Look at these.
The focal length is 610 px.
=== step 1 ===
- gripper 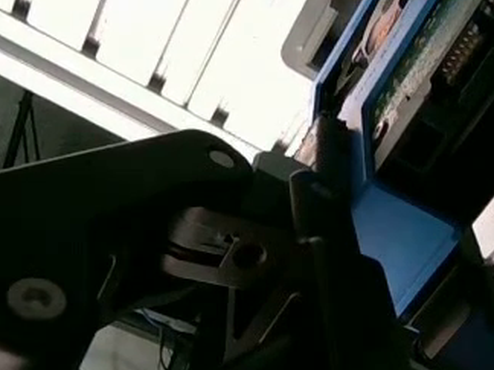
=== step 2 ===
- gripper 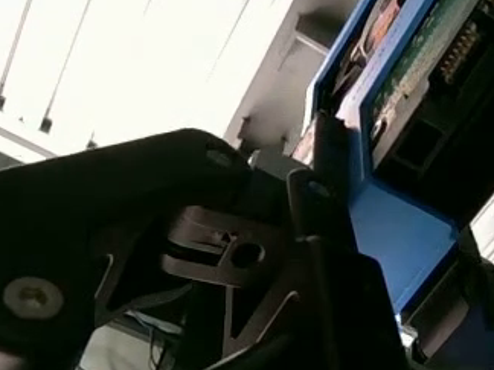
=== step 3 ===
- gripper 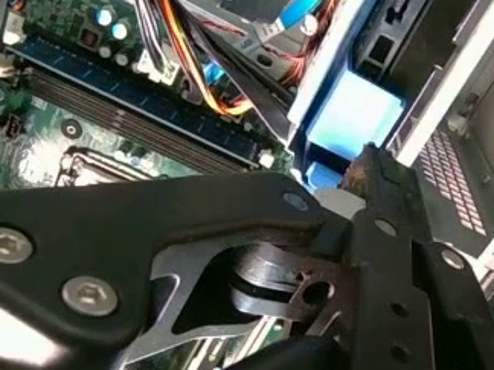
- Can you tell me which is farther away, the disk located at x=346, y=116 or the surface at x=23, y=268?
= disk located at x=346, y=116
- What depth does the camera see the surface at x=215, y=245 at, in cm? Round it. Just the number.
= 10
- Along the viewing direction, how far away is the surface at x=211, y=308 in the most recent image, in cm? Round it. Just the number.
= 11
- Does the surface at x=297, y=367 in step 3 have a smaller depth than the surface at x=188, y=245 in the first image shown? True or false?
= True.
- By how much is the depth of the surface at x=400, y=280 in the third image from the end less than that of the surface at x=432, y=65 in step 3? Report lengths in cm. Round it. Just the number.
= 5
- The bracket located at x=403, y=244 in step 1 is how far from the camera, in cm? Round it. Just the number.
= 13
